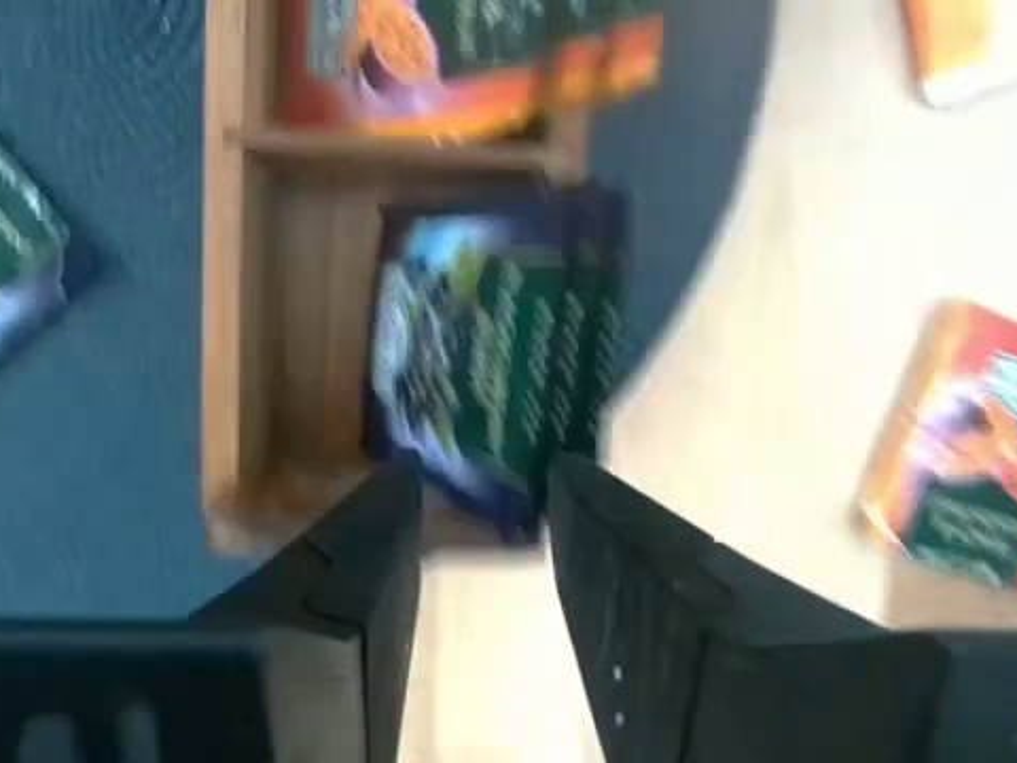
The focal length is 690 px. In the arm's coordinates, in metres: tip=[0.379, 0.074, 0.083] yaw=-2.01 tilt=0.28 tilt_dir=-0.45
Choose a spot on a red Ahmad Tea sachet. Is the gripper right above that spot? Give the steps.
Red Ahmad Tea sachet: at (979, 494)
Where the gripper would land: (480, 461)
Error right in the image ≈ 0.157 m
Error up in the image ≈ -0.024 m
Image right, in the arm's axes = (cos(yaw), sin(yaw)) = (cos(-2.01), sin(-2.01)) = (-0.425, -0.905)
Image up, in the arm's axes = (-sin(yaw), cos(yaw)) = (0.905, -0.425)
Move = error right × image right + error up × image up = 0.157 × (-0.425, -0.905) + (-0.024) × (0.905, -0.425) = (-0.088, -0.132) m
Target = tip + move = (0.379, 0.074) + (-0.088, -0.132) = (0.291, -0.058) m
Length of the move = √((-0.088)² + (-0.132)²) = 0.159 m
Lined up (within 0.02 m)? 0.159 ≥ 0.02, so no
